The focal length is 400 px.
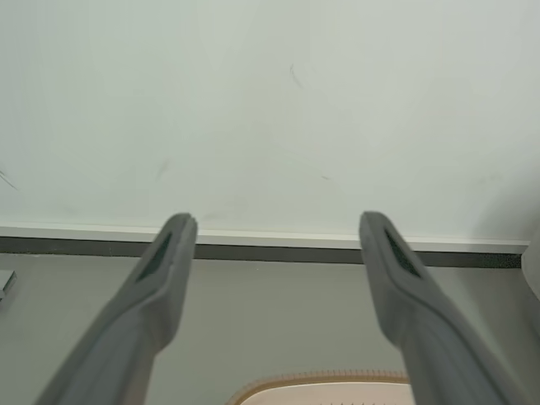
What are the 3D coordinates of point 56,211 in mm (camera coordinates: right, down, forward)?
(-382, 16, 716)

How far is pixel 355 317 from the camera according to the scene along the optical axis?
71.5 centimetres

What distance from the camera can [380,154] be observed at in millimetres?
682

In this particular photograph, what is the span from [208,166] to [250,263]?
227 millimetres

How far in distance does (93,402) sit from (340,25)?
584 millimetres

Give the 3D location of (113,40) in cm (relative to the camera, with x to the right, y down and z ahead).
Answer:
(-21.9, -22.7, 55.4)

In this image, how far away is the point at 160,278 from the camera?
0.08 metres

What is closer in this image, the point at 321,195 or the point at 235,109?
the point at 235,109

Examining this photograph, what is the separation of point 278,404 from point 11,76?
577 millimetres

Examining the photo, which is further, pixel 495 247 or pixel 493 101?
pixel 495 247

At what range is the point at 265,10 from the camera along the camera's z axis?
541 millimetres

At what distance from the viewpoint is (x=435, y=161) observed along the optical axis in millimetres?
695

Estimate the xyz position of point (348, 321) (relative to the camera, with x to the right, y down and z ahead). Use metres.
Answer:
(0.137, 0.207, 0.708)

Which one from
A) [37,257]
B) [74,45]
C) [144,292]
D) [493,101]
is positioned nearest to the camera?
[144,292]

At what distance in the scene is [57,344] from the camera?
616mm

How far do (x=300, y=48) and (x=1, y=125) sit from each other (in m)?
0.48

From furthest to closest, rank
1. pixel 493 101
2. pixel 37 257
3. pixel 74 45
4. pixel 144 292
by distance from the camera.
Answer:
1. pixel 37 257
2. pixel 493 101
3. pixel 74 45
4. pixel 144 292

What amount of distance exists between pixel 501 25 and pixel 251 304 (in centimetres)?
58.7

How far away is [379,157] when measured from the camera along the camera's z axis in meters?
0.68

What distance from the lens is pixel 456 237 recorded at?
0.80 meters

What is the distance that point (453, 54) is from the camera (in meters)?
0.59

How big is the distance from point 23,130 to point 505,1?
0.74 m
